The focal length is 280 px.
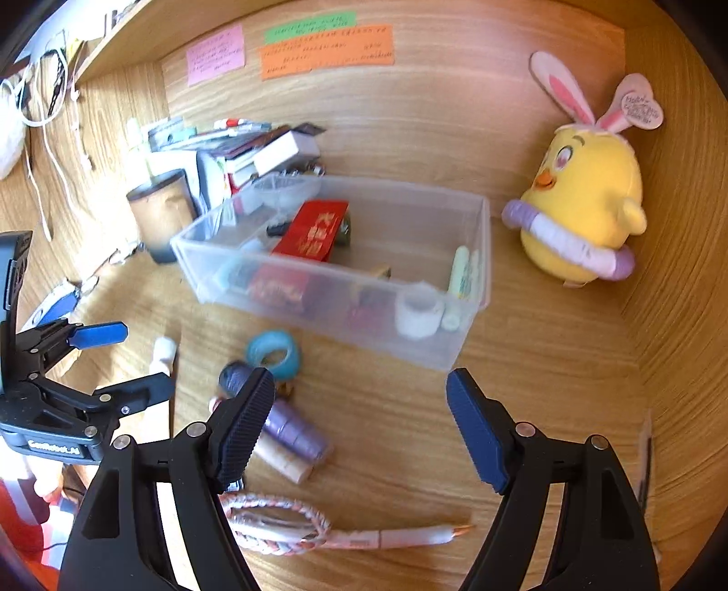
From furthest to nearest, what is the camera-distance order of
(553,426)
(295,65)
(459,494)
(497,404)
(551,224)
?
(295,65), (551,224), (553,426), (459,494), (497,404)

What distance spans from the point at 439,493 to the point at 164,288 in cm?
34.9

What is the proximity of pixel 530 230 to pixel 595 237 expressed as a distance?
6.5 cm

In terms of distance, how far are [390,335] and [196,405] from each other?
0.509 ft

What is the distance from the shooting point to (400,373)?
0.195 meters

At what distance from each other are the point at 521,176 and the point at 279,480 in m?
0.421

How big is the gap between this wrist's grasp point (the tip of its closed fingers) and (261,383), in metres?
0.051

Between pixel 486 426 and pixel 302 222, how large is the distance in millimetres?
252

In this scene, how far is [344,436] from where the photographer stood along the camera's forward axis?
16.2 cm

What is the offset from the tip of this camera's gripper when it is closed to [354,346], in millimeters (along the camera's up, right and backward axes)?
(2, -4, -86)

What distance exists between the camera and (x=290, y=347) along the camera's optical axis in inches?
7.75

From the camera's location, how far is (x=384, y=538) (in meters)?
0.106

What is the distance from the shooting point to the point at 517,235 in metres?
0.326

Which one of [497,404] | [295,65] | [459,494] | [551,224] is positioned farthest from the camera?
[295,65]

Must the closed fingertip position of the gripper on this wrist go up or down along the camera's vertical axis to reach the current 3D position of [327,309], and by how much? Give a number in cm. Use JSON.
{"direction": "up", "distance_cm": 3.1}

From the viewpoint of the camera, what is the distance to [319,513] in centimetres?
11.7

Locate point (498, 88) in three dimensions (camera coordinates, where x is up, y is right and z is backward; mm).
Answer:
(264, 173, -240)

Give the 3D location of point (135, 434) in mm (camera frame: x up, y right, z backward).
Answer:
(-106, -178, -151)

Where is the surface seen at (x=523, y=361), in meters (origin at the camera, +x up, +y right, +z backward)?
(-0.047, 0.130, -0.191)

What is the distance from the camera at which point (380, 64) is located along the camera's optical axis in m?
0.268

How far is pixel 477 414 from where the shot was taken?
79mm

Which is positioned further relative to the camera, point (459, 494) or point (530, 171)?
point (530, 171)

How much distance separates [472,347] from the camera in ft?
0.679

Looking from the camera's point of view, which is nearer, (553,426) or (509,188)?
(553,426)

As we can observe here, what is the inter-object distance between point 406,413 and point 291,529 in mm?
103

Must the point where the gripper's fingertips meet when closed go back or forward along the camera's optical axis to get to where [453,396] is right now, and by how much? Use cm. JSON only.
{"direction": "back", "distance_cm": 2.6}

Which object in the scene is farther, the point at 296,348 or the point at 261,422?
the point at 296,348
